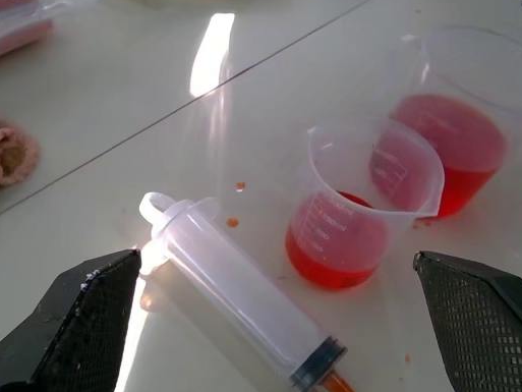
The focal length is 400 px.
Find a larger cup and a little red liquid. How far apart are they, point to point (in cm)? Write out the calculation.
Larger cup: at (371, 175), depth ≈ 26.2 cm
Little red liquid: at (476, 136), depth ≈ 25.9 cm
Offset across the image ≈ 7.3 cm
Depth offset = 26.2 − 25.9 = 0.3 cm
Total distance = √(offset across the image² + depth offset²) = √(7.3² + 0.3²) = 7.3 cm
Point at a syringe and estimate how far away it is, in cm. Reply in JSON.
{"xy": [304, 353], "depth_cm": 21.2}
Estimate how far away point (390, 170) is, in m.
0.25
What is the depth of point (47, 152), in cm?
32.5
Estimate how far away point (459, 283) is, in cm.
8.3
